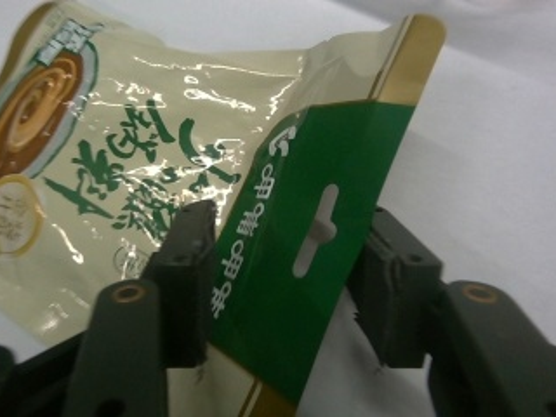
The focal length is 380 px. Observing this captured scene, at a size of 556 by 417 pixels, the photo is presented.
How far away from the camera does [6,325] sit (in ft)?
0.391

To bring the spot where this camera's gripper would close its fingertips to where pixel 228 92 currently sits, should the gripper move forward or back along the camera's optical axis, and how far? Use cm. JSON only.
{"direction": "forward", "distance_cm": 2.8}

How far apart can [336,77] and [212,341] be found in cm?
8.3

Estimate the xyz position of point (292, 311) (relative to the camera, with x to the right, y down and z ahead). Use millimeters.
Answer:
(3, 25, 93)

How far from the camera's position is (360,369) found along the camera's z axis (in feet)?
0.344

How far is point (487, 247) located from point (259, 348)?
7.2cm

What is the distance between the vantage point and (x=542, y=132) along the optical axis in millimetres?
128

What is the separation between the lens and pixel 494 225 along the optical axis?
0.117m

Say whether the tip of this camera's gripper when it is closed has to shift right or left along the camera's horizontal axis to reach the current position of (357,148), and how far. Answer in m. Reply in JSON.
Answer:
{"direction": "right", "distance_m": 0.020}

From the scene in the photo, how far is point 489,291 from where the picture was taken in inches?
2.74

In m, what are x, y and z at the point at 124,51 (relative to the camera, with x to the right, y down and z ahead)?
(-0.060, -0.061, 0.141)

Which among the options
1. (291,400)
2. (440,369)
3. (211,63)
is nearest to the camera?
(440,369)

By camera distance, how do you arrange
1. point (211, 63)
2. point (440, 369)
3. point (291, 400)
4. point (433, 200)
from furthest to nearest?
1. point (211, 63)
2. point (433, 200)
3. point (291, 400)
4. point (440, 369)

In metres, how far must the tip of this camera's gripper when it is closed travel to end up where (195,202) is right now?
0.028

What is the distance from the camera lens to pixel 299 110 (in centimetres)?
10.2

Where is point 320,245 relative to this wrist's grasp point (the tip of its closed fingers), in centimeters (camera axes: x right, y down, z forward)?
(1.1, 0.2, -2.1)

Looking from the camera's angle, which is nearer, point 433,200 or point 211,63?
point 433,200

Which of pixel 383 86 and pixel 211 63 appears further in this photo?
pixel 211 63

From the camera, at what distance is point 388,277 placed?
0.073 metres

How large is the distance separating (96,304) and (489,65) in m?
0.148

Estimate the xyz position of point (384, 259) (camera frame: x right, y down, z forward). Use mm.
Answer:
(20, 10, 74)

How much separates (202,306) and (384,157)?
54mm

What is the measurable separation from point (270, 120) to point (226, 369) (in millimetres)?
83

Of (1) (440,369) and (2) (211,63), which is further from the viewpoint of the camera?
(2) (211,63)

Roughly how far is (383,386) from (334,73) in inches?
3.35

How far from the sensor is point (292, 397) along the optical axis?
0.290ft

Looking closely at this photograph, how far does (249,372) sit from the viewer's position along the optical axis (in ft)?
0.313
